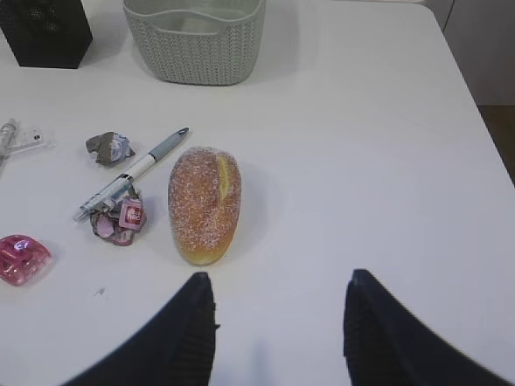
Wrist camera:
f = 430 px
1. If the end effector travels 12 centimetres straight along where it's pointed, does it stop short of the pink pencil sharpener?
Yes.
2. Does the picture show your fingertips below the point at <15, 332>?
No.
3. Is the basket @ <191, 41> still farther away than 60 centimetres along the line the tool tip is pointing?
No.
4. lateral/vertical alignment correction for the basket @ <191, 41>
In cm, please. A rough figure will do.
9 centimetres left and 3 centimetres up.
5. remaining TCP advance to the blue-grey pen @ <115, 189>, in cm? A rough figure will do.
28 centimetres.
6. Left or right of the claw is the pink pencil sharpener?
Left.
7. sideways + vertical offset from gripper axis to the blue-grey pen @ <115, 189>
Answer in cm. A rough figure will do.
15 centimetres left and 9 centimetres down.
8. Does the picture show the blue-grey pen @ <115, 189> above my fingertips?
Yes.
